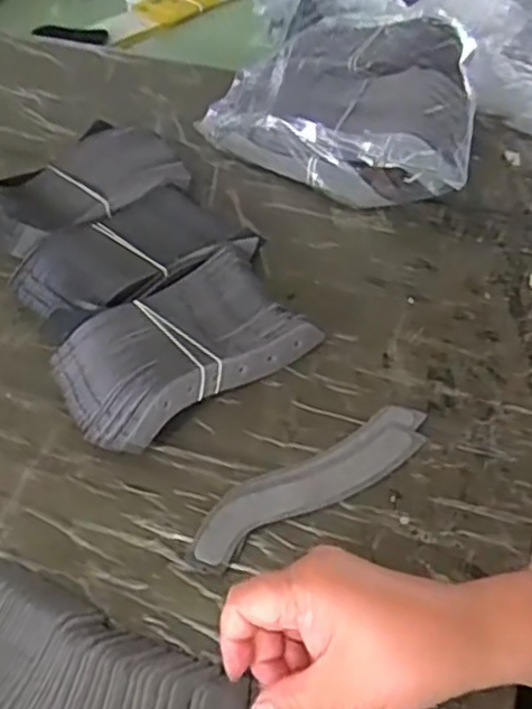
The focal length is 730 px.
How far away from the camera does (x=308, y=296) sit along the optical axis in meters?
0.552

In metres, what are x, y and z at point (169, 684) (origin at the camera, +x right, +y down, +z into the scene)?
(-0.049, 0.168, 0.364)

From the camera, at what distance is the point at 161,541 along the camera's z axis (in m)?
0.430

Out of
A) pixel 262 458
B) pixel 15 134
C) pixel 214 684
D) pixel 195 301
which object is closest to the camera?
pixel 214 684

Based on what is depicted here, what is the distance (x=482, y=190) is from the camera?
2.068 feet

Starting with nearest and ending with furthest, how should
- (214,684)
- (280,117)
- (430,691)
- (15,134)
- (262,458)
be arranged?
(430,691) → (214,684) → (262,458) → (280,117) → (15,134)

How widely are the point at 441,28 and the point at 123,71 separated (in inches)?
12.48

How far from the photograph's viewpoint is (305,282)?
0.563m

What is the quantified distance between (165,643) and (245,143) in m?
0.421

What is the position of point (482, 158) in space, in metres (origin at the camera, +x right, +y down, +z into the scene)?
(0.186, -0.169, 0.653)

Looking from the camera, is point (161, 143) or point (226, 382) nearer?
point (226, 382)

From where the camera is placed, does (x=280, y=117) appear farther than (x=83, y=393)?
Yes

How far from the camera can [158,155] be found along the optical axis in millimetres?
629

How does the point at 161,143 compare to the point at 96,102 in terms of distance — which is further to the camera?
the point at 96,102

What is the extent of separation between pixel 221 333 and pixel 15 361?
0.154m

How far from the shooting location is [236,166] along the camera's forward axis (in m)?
0.658

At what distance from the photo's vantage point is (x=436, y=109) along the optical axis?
0.581 m

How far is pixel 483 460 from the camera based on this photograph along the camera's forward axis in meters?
0.460

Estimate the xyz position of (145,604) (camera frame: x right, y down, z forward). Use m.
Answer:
(-0.068, 0.141, 0.405)

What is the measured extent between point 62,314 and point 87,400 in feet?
0.211

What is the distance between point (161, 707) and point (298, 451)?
0.571 feet

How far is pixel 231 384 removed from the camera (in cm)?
49.6

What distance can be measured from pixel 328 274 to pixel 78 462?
0.235 m
